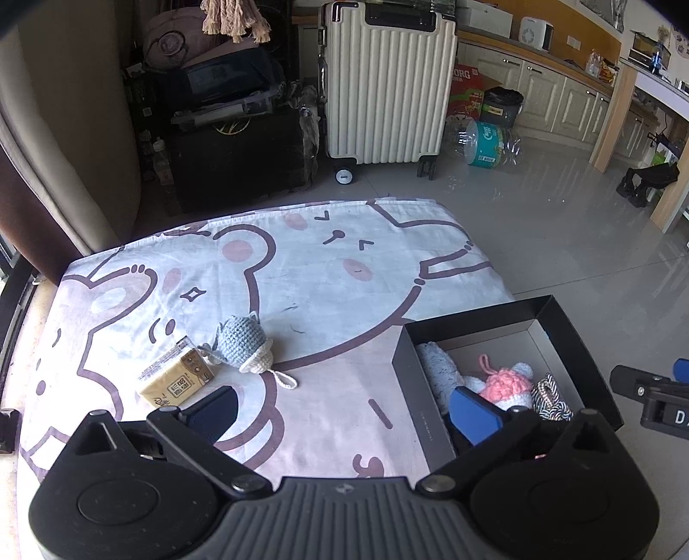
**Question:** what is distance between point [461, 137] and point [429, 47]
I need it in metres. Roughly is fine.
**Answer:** 0.43 metres

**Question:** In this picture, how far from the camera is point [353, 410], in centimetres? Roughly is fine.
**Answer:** 31 centimetres

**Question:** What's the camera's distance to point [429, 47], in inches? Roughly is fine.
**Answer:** 24 inches

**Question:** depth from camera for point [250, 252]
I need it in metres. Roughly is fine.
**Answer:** 0.44 metres

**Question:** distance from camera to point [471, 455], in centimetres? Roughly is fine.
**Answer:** 7 centimetres

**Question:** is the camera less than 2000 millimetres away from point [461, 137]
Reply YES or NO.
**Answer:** YES

